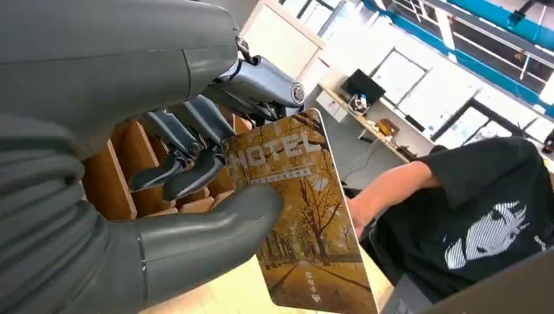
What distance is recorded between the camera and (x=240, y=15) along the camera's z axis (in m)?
0.789

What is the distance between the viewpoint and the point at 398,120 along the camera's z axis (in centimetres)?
225.8

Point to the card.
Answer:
(307, 216)

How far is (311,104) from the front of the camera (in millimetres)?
2497

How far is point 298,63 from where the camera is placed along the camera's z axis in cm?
59.8
